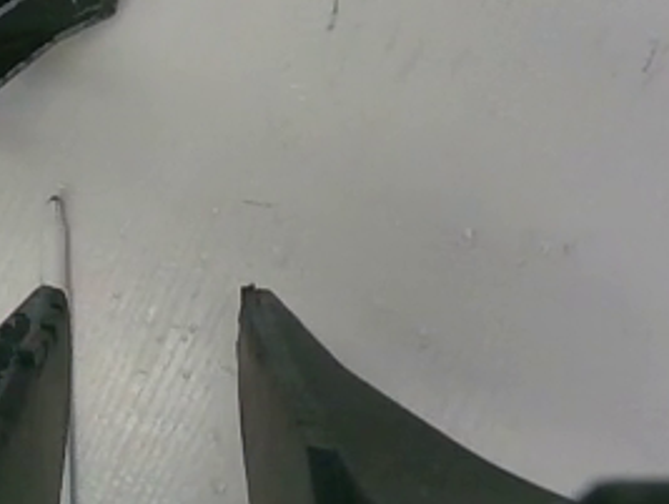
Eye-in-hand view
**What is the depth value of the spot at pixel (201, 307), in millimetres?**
314 mm.

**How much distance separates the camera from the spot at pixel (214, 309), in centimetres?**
31.4 cm.

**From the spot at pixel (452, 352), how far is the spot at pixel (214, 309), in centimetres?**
7.5 cm.

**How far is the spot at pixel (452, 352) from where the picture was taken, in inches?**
12.4 in.

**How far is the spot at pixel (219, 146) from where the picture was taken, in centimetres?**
32.1 cm.

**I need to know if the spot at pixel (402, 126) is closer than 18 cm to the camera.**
No.

